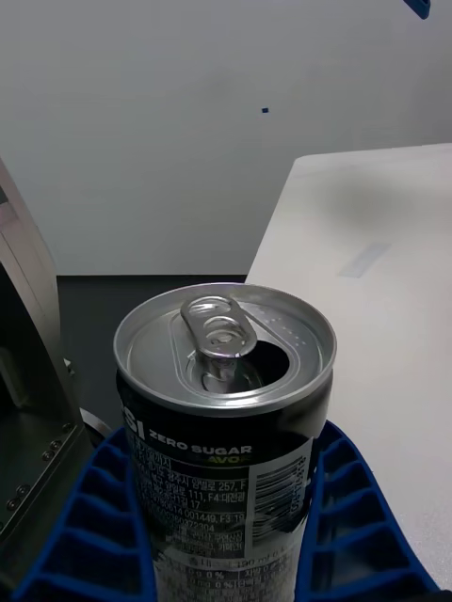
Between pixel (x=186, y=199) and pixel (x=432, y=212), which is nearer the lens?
pixel (x=432, y=212)

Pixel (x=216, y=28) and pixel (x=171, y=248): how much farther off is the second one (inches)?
17.8 in

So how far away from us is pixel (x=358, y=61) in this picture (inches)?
46.6 in

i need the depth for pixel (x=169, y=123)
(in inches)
53.1 in

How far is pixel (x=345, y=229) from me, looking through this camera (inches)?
15.8 in

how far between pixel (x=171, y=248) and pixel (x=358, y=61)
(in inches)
38.0 in

